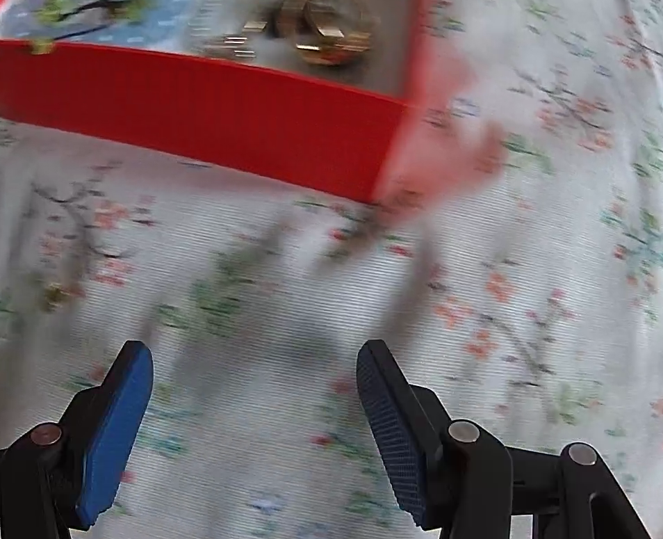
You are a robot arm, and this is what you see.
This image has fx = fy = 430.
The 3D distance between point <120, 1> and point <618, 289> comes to 223 mm.
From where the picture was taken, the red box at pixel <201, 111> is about 120 mm away.
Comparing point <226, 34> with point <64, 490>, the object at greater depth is point <226, 34>.
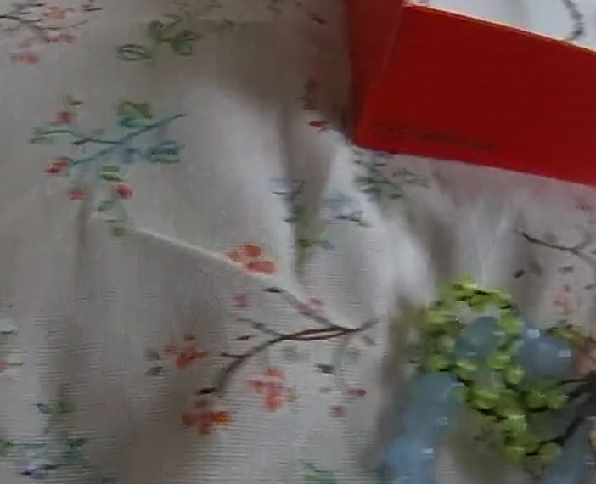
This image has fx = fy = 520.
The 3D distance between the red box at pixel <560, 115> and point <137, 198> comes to 132 mm.
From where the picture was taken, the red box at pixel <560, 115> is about 183 mm away.
